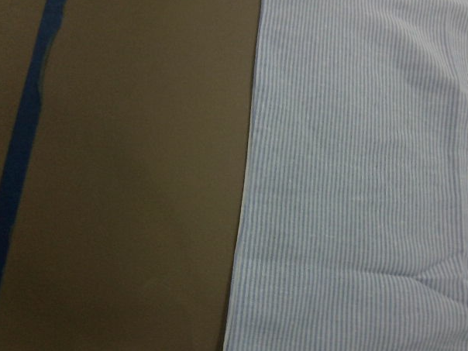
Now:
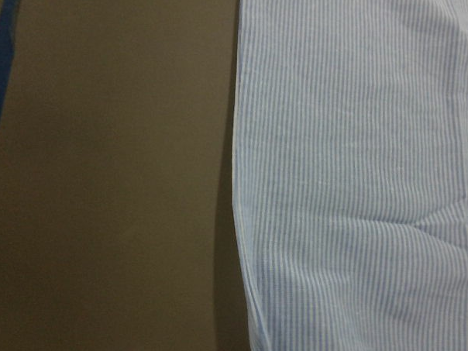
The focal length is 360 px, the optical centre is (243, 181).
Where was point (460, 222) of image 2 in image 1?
[458, 277]
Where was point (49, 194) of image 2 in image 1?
[68, 244]
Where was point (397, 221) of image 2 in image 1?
[400, 274]
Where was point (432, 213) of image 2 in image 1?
[433, 266]
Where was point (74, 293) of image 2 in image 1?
[89, 344]
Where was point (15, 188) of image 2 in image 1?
[35, 238]
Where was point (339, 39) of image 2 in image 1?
[348, 96]
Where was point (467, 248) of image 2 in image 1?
[464, 302]
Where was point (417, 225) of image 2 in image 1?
[418, 278]
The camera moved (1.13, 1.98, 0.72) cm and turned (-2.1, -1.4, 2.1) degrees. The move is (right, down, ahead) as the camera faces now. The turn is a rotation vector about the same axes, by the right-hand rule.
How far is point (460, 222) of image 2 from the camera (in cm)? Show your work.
Match in image 1: (458, 277)
Lens distortion: small
With the camera's turn undone = (458, 277) rotated by (2.1, 1.4, -2.1) degrees = (471, 256)
Parallax in y = 256 - 222 = 34 px
Pixels from centre = 256 - 181 = 75 px
Depth = (focal length * move down - pixels from centre * move ahead) / parallax = (360 * 1.98 - 75 * 0.72) / 34 = (712.8 - 54) / 34 = 658.8 / 34 = 19.4 cm
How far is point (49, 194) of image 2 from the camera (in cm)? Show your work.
Match in image 1: (68, 244)
Lens distortion: small
With the camera's turn undone = (68, 244) rotated by (2.1, 1.4, -2.1) degrees = (82, 236)
Parallax in y = 236 - 194 = 42 px
Pixels from centre = 236 - 181 = 55 px
Depth = (focal length * move down - pixels from centre * move ahead) / parallax = (360 * 1.98 - 55 * 0.72) / 42 = (712.8 - 39.6) / 42 = 673.2 / 42 = 16.0 cm
